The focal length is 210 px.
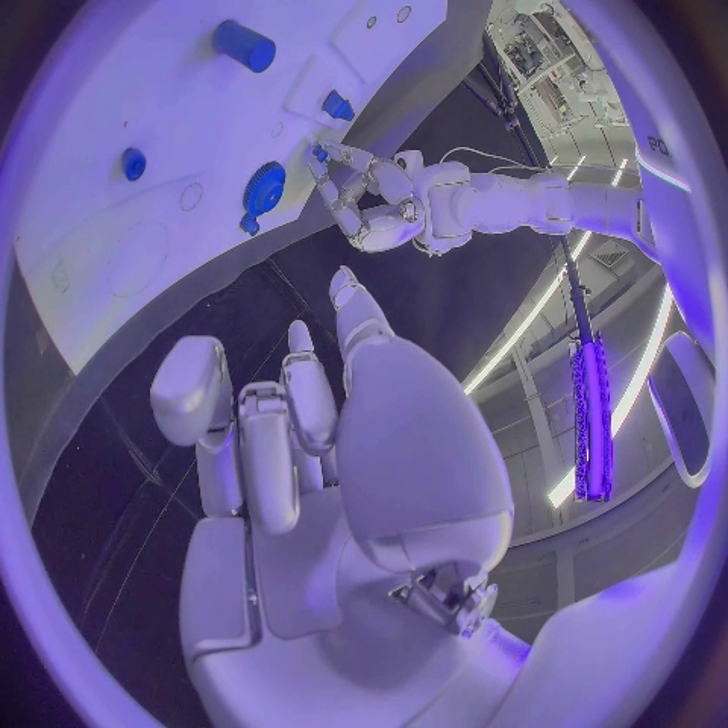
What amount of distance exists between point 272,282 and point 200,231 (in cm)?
77.5

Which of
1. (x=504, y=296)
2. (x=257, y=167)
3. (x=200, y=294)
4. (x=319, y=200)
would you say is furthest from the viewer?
(x=504, y=296)

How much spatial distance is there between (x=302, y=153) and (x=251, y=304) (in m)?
0.683

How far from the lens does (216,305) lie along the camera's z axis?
67.9 centimetres

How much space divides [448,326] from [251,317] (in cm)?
99.3

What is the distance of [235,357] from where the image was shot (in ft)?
2.287

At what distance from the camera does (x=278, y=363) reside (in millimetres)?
806

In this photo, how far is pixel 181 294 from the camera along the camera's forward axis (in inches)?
7.74

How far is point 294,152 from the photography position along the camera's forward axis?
201 mm

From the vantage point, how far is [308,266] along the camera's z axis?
0.931 meters

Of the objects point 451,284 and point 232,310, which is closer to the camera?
point 232,310

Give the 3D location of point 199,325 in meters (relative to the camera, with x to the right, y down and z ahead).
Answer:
(-0.587, -0.113, 0.621)

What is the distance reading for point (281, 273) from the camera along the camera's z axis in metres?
0.932

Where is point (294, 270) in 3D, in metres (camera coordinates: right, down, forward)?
(-0.308, -0.363, 0.937)

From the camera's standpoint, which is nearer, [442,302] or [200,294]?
[200,294]

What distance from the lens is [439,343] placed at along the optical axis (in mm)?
1125

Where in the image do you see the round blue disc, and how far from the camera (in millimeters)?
(261,191), 188 millimeters
